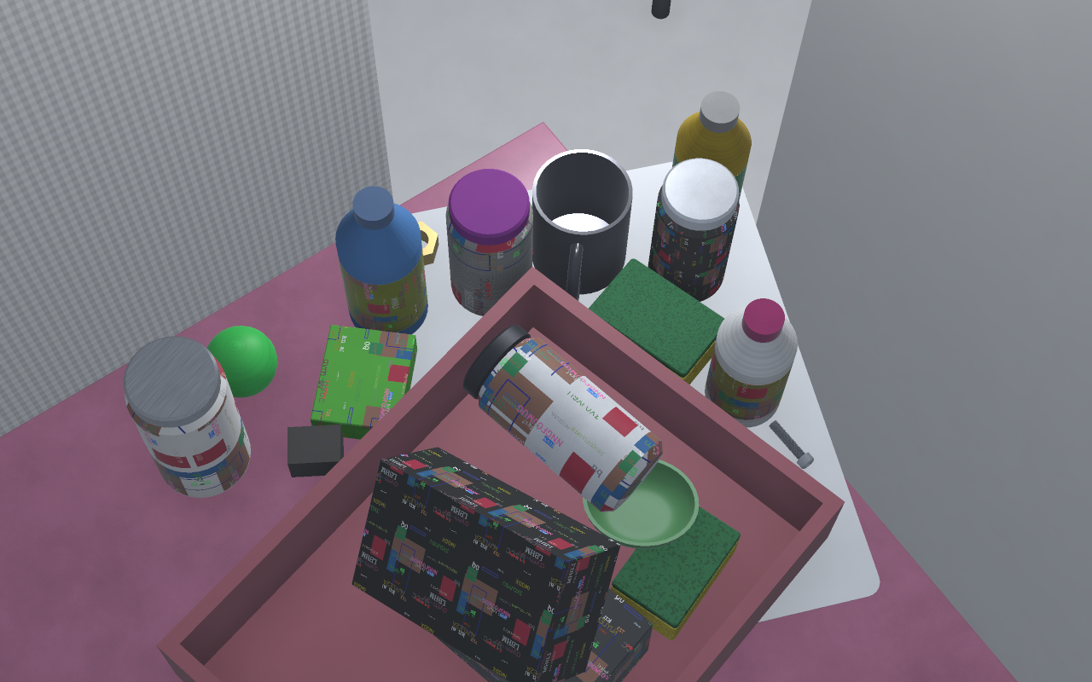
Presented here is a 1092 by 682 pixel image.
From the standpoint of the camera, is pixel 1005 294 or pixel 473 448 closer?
pixel 473 448

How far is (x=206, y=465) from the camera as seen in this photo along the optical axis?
1.219m

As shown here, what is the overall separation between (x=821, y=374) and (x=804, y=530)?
87.8cm

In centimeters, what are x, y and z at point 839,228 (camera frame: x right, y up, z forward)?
(32.1, 12.4, 180.2)

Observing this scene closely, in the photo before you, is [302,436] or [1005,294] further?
[1005,294]

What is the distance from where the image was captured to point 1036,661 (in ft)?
6.439

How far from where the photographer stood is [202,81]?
65.26 inches

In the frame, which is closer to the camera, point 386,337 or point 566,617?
point 566,617

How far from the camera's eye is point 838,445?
6.960ft

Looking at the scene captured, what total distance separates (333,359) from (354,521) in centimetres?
13.0

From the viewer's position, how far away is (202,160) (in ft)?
5.779

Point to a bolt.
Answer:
(792, 446)

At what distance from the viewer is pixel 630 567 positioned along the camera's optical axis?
121.1 centimetres

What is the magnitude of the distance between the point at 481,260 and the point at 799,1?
4.710 feet

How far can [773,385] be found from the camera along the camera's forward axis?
1244 millimetres

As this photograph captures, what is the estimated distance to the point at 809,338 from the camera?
2.022 m

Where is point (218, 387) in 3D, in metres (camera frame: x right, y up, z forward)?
(-0.231, -0.033, 1.165)

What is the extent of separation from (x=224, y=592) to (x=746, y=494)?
403 millimetres
